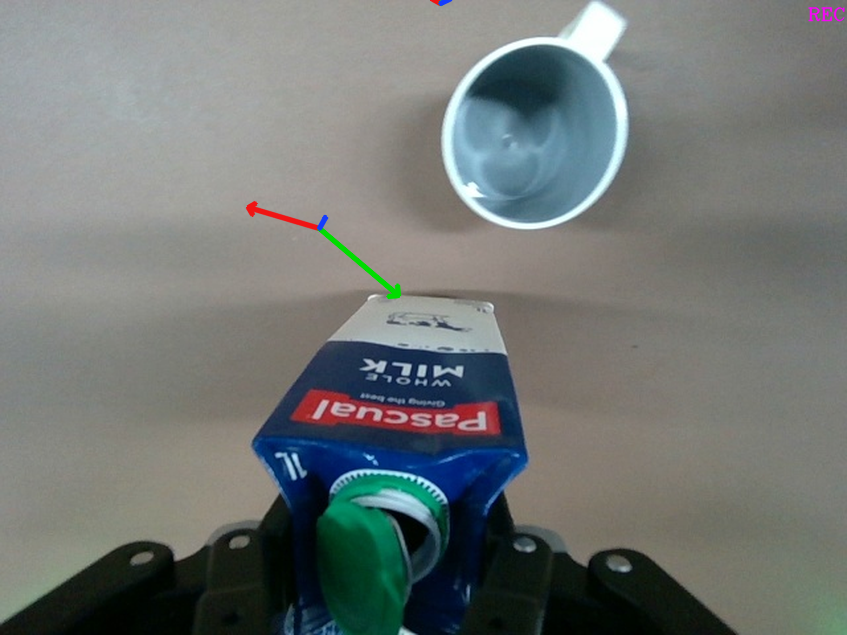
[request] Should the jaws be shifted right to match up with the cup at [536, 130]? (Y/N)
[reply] Y
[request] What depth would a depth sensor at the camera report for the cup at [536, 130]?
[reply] around 32 cm
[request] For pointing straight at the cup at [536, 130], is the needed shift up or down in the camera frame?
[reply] up
